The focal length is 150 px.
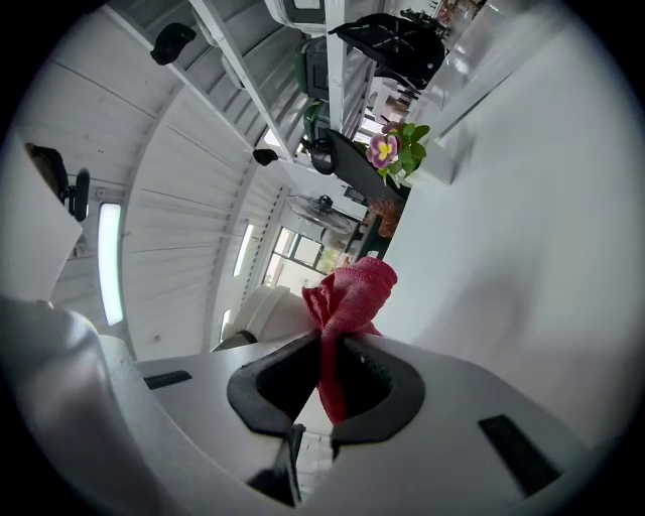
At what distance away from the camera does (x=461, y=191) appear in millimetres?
175

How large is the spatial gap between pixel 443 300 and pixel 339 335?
14.1 cm

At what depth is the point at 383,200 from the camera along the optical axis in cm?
68.2

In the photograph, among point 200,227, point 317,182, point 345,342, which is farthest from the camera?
point 317,182

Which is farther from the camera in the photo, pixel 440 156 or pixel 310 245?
pixel 310 245

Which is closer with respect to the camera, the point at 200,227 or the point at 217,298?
the point at 200,227

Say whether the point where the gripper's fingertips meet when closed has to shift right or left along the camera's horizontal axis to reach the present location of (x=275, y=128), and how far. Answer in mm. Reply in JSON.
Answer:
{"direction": "left", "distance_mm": 337}

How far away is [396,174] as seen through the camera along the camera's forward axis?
0.228 metres

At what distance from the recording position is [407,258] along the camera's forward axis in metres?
0.277

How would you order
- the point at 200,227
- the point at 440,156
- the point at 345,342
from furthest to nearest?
the point at 200,227
the point at 440,156
the point at 345,342

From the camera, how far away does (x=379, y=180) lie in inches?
23.33

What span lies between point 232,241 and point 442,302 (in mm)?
3443

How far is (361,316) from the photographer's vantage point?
9.8 cm

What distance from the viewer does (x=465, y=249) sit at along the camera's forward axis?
0.146 meters

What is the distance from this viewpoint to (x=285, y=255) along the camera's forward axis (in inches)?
190.22

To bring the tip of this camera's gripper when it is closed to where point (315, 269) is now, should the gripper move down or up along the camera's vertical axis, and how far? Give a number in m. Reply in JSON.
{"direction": "down", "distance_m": 0.324}

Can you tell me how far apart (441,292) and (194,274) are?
3.374 metres

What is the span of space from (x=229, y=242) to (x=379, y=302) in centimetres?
334.2

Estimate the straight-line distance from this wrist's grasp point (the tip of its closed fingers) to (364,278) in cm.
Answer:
4.9

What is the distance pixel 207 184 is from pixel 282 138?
1.846 metres

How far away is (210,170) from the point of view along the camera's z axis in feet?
5.780

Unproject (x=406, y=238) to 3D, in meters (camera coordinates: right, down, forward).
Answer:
(0.165, -0.042, 0.312)

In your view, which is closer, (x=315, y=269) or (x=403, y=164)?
(x=403, y=164)

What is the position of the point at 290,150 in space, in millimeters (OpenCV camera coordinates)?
(-332, -895, 1102)

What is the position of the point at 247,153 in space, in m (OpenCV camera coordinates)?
(-1.556, -1.953, 2.332)

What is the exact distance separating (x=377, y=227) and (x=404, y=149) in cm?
31.6

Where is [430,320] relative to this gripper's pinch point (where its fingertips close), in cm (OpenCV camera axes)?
(13.0, 2.4, 5.4)
